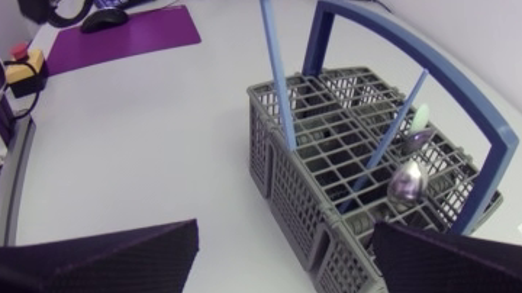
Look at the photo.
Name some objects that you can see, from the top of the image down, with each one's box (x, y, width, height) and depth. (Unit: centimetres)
- purple mouse pad: [48, 6, 154, 69]; 68.3 cm
- black computer mouse: [80, 7, 49, 26]; 64.8 cm
- metal spoon: [400, 128, 35, 29]; 25.7 cm
- metal spoon: [387, 160, 42, 46]; 21.6 cm

